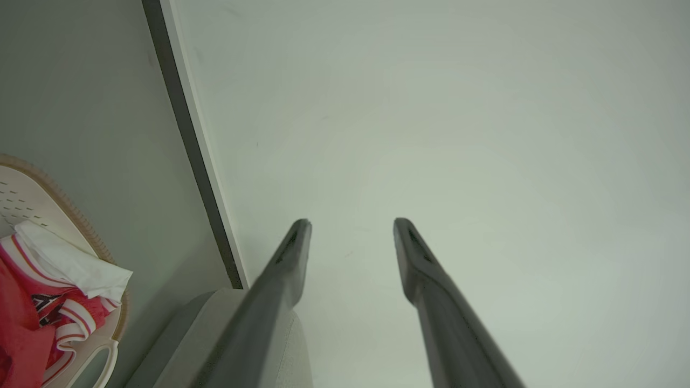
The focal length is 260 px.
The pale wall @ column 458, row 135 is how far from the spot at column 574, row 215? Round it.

I'd say 42 cm.

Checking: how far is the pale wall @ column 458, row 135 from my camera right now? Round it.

The depth is 63 cm.

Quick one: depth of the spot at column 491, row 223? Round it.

75 cm from the camera.

